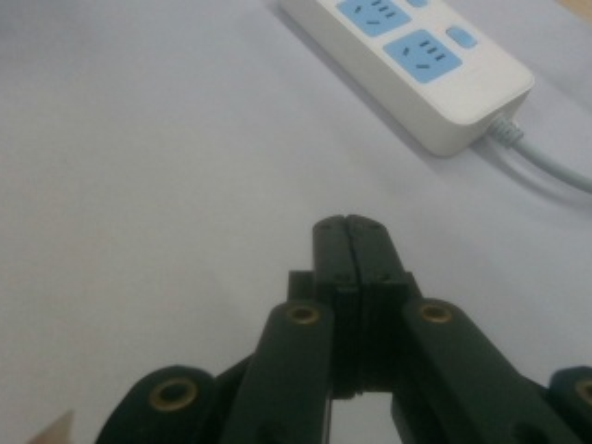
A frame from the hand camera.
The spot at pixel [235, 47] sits 256 mm from the camera.
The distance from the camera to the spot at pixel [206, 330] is 175 mm.
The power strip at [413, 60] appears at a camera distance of 219 mm.
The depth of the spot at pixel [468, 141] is 220 mm.
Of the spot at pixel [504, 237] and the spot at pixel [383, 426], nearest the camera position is the spot at pixel [383, 426].
